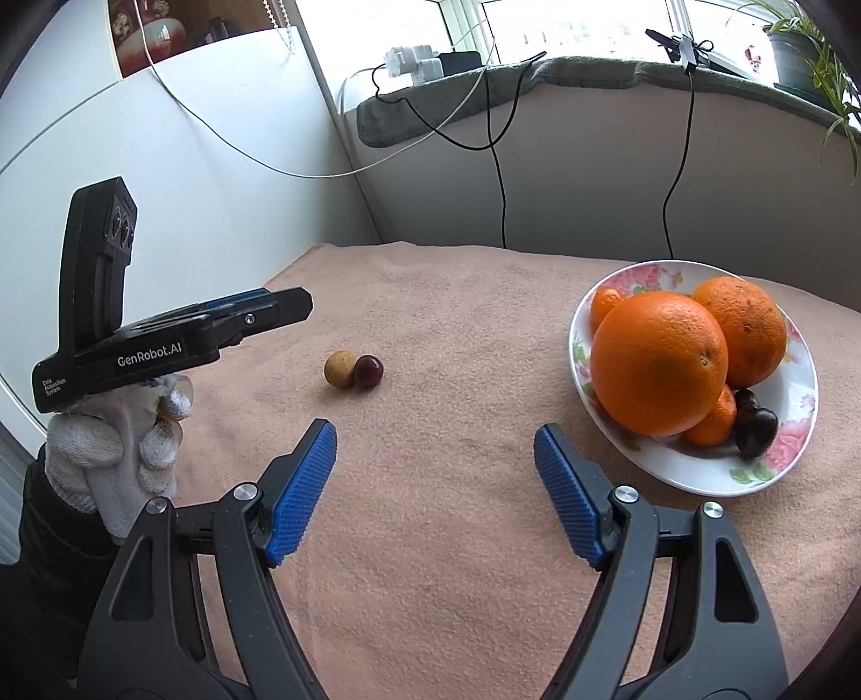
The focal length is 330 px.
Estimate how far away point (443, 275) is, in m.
0.320
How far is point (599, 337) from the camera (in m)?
0.134
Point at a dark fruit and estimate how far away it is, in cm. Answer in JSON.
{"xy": [369, 368], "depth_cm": 23.8}
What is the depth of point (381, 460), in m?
0.195
